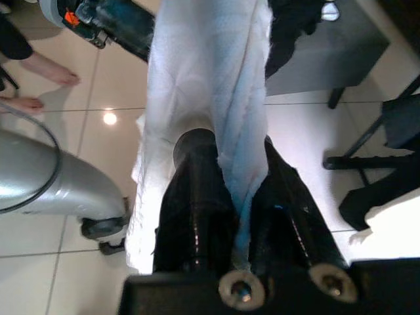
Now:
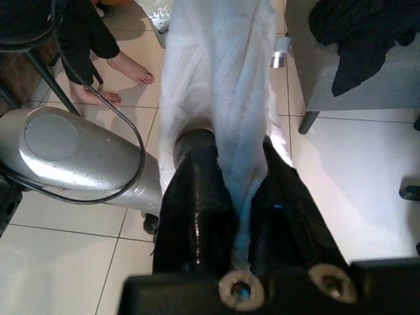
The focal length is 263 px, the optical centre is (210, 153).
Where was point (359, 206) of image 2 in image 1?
hidden
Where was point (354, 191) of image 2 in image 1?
hidden
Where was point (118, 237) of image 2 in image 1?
[59, 252]
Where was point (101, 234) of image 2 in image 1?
[38, 252]
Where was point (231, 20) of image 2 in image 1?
moved
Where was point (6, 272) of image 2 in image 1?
out of view
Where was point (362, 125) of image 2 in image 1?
[286, 108]
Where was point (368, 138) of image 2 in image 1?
[292, 119]
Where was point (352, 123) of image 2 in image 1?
[277, 107]
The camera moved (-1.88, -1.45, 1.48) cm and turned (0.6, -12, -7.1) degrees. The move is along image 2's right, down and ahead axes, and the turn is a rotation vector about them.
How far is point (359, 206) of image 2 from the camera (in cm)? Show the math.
Same point in image 1: hidden, so can't triangulate
Depth: about 85.1 cm
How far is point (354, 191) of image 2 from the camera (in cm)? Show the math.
Same point in image 1: hidden, so can't triangulate
Depth: about 87.8 cm
